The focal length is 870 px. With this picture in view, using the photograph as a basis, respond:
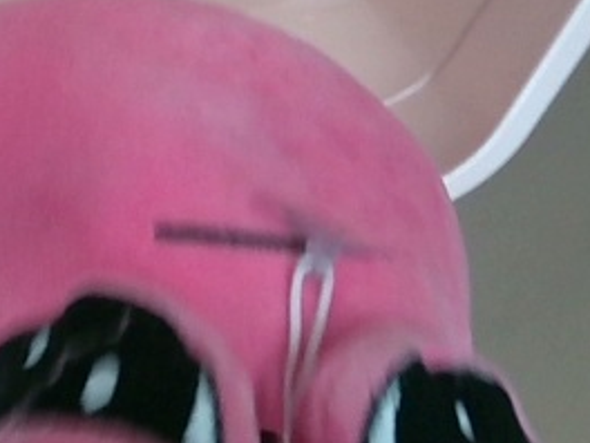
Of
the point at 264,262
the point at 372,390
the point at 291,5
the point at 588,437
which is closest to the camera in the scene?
the point at 372,390

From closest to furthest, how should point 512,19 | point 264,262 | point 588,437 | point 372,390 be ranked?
point 372,390, point 264,262, point 512,19, point 588,437

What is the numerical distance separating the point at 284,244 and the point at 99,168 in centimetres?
4.2

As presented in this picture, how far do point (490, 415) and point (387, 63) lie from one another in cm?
22.6

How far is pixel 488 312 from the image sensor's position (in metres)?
0.56

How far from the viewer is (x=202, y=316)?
170 mm

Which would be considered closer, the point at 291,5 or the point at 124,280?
the point at 124,280

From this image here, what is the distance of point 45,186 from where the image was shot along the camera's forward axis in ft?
0.58

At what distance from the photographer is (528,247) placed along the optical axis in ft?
1.74

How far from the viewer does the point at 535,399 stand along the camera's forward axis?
0.63m

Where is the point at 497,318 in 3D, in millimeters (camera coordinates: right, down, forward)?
(125, 60, 571)

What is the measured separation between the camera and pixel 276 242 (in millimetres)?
180

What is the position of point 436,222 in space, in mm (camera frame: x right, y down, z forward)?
(31, 0, 199)

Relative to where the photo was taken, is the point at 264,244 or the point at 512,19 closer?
the point at 264,244

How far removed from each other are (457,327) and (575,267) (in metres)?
0.38

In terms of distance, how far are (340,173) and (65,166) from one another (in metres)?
0.06

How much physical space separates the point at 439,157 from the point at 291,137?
13.7 centimetres

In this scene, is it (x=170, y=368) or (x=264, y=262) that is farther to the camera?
(x=264, y=262)

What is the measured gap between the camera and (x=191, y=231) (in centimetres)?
17.6

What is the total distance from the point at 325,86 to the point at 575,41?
121mm

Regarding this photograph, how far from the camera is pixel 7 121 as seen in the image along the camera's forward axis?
7.09 inches

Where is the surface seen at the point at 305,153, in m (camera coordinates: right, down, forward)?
(0.002, -0.015, 0.190)

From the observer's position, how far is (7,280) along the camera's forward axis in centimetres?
17.0
